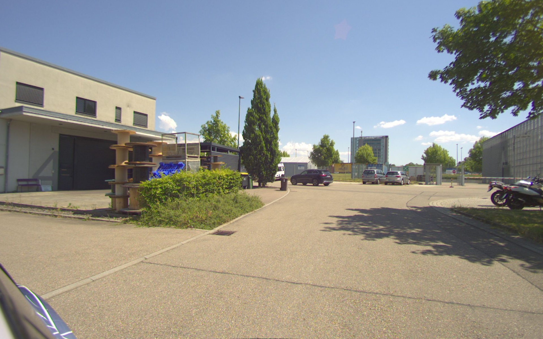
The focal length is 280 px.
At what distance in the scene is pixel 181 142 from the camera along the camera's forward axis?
10625 millimetres

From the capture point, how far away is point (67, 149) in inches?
866

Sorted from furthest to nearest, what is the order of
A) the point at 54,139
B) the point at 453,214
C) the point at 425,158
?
the point at 425,158, the point at 54,139, the point at 453,214

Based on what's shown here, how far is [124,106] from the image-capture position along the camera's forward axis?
2603 cm

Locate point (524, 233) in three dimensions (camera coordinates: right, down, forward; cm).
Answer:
(570, 139, 626)

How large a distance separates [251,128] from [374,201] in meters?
13.1

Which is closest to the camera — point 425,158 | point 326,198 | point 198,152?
point 198,152

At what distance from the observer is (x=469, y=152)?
74613mm

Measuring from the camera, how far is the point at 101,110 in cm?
2397

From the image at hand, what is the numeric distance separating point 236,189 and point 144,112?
794 inches

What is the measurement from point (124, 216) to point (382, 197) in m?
13.0

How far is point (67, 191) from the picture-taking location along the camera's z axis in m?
21.6

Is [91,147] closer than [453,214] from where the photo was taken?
No

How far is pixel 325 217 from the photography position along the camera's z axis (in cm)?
921

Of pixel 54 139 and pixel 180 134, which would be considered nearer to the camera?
pixel 180 134

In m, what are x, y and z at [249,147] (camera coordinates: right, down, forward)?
(-1.49, -1.77, 23.90)

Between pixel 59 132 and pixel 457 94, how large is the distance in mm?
24827

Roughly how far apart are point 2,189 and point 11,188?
48 centimetres

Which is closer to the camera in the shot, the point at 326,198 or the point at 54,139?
the point at 326,198

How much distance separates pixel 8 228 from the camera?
7528 mm

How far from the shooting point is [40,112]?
57.1 ft

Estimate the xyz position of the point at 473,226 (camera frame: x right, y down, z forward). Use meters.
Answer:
(5.35, 1.47, 7.32)

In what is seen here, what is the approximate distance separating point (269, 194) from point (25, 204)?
12312 mm
